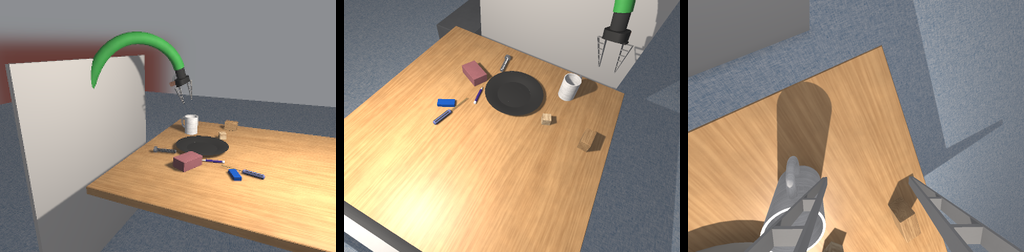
How much farther from the camera is the block seen at <905, 219> than the mug seen at <786, 201>? A rough figure will do. Write numbers in words.
=> One hundred fourteen millimetres.
Which one is farther, camera-wise: the spot at <763, 60> or the spot at <842, 179>?
=> The spot at <763, 60>.
the spot at <982, 221> vs the spot at <855, 95>, which is further away
=> The spot at <982, 221>.
What depth would a depth sensor at the camera report for the spot at <720, 250>? A rough figure will do. Write numbers in words.
=> Two hundred fourteen millimetres.
Determine whether the spot at <913, 127> is positioned at a distance of less than 440 millimetres from the camera. True or false?
=> False.
Please tell me the depth of the spot at <908, 98> as seen from the camera. A rough figure will do. Write numbers in words.
=> One thousand twenty-six millimetres.
Please estimate how far the mug seen at <786, 201> lies from the spot at <720, 250>. A rough figure will do. Write numbers in words.
=> One hundred sixty-nine millimetres.
